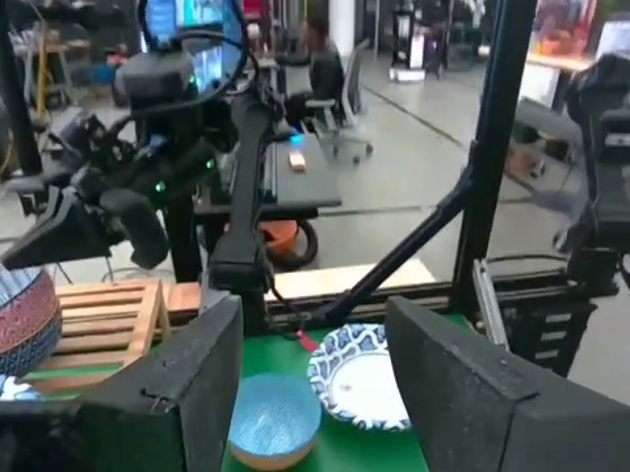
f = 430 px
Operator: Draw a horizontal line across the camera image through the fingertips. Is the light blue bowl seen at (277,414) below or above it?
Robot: below
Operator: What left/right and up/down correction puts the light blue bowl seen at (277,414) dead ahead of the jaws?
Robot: 1.0 cm left; 31.3 cm down
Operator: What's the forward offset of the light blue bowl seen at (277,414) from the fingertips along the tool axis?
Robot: about 30.8 cm
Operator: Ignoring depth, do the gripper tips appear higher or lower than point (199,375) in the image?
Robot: higher
